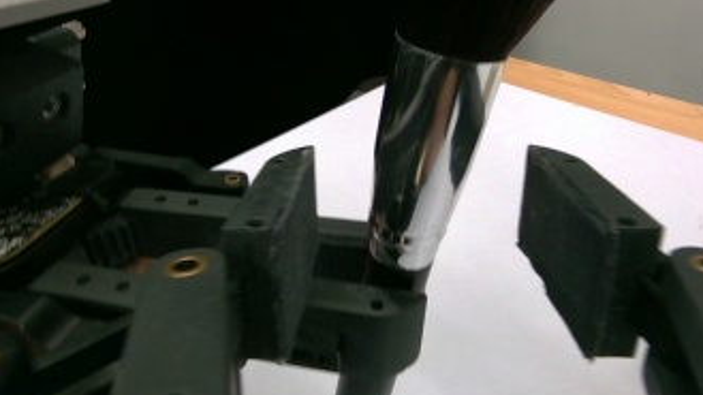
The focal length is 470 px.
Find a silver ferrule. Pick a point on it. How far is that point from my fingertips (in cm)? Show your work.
Where the fingertips would meet: pixel (418, 180), depth ≈ 11.2 cm
Silver ferrule: pixel (441, 88), depth ≈ 8.1 cm
Ahead = object depth - fingertip depth = 8.1 - 11.2 = -3.1 cm
Right of the fingertips ≈ 0.2 cm
Down from the fingertips ≈ -1.8 cm
Straight-line distance = √(ahead² + right² + down²) = √((-3.1)² + 0.2² + (-1.8)²) = 3.6 cm
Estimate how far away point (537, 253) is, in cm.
9.4
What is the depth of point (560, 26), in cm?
158.7
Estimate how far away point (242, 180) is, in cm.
15.0
